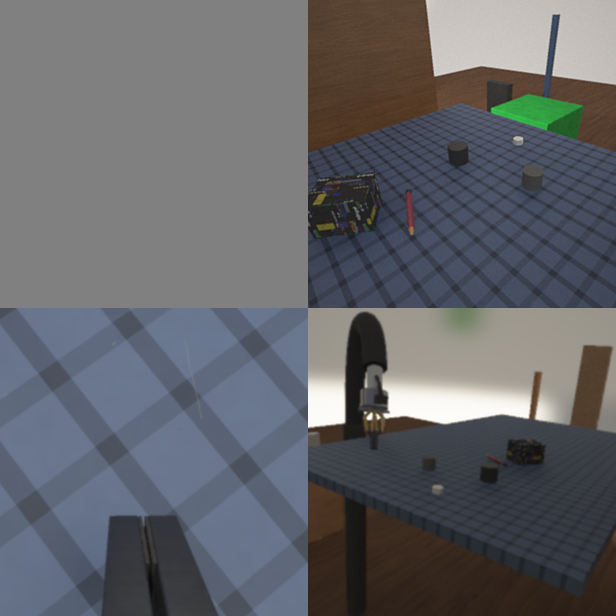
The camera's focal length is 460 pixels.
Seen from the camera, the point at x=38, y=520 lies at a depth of 157 mm.
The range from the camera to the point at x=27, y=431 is 162 mm.
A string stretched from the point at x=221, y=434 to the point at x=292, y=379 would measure 36 mm.
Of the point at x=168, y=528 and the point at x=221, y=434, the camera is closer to the point at x=168, y=528.
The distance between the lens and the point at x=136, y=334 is 176 mm.
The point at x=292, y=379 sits 183 mm from the camera.
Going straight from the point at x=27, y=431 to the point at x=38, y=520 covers 32 mm.
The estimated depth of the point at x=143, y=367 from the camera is 174 mm.
